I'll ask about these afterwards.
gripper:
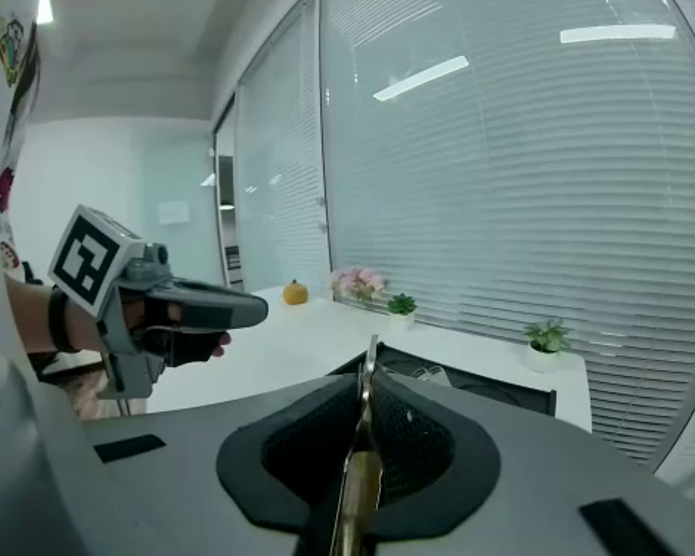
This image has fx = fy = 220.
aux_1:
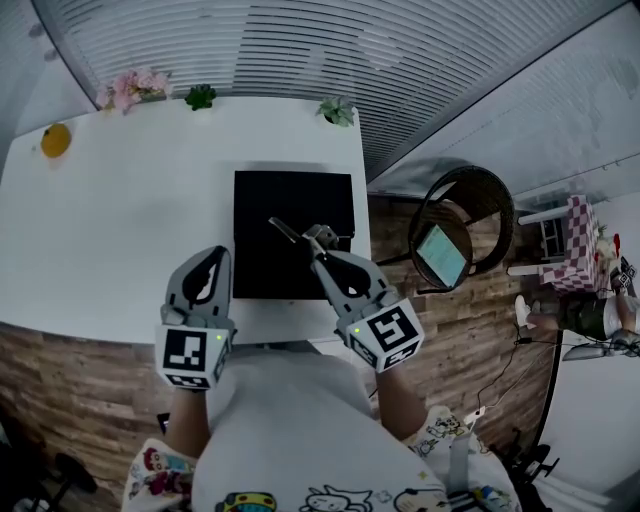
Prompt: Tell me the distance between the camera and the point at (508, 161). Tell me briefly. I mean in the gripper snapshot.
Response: About 35.0 cm from the camera.

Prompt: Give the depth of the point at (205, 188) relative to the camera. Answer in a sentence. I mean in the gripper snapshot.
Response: I'd say 226.0 cm.

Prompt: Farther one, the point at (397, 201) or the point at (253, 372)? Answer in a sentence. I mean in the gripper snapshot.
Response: The point at (397, 201) is the farther one.

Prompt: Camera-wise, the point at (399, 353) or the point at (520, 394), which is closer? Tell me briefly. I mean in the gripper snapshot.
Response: the point at (520, 394)

